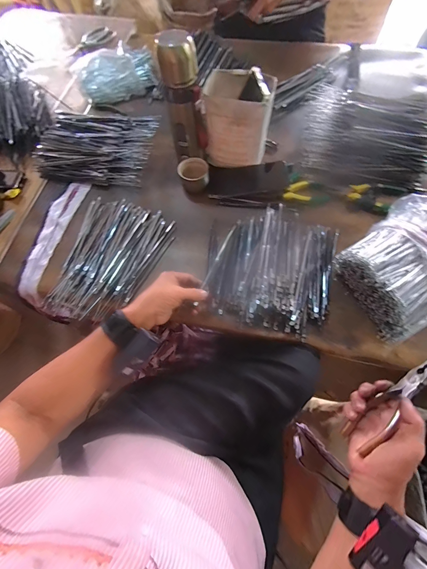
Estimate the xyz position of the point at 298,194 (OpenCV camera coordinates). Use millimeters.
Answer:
(182, -194, 567)

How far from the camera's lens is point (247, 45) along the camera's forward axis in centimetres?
74.1

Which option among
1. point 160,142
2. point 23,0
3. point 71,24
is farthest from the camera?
point 23,0

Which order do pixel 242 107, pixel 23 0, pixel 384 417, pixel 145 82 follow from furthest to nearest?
pixel 23 0, pixel 145 82, pixel 242 107, pixel 384 417

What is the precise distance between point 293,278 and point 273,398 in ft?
0.662

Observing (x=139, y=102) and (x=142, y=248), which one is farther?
(x=139, y=102)

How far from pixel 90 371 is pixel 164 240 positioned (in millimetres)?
287

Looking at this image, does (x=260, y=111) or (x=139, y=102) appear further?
(x=139, y=102)

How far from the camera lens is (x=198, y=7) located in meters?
1.323

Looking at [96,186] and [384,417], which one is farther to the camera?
[96,186]

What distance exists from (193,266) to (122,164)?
0.303 metres

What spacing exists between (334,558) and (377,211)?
55.6 centimetres

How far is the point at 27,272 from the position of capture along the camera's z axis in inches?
20.41

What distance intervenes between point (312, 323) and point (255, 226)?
0.705 feet

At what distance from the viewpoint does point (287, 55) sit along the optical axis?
2.470 ft

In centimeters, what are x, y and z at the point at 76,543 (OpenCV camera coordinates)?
(-10.7, 20.1, 20.5)

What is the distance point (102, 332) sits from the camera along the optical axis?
14.76 inches

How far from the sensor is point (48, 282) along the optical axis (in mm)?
527

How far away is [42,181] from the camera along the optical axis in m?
0.630

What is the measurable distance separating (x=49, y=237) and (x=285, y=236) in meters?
0.484

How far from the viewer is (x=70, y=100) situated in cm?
76.4

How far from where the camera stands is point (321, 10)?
82.6 centimetres

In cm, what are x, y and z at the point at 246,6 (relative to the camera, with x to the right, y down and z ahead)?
(9.1, -77.5, 73.6)
